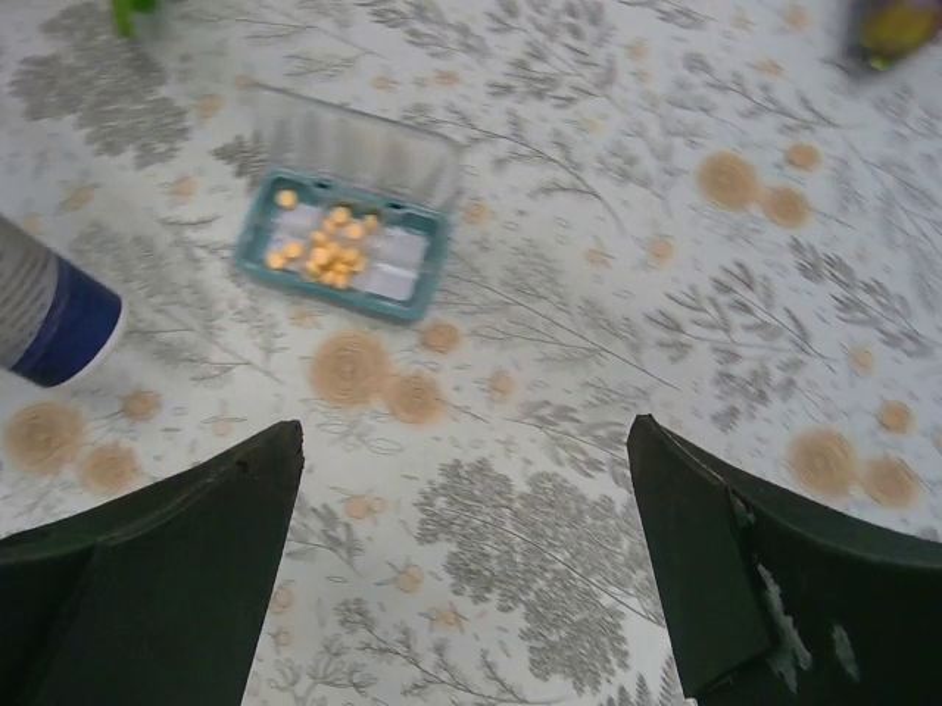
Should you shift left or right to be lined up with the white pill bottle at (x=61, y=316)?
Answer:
Left
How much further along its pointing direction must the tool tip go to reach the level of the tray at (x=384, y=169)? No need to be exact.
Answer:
24 centimeters
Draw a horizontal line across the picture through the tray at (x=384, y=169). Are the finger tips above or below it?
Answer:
Below
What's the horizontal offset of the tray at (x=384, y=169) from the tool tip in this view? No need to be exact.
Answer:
5 centimeters to the left
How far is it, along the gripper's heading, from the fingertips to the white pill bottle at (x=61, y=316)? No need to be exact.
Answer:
7 centimeters
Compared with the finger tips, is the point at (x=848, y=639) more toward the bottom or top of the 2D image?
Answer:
Bottom
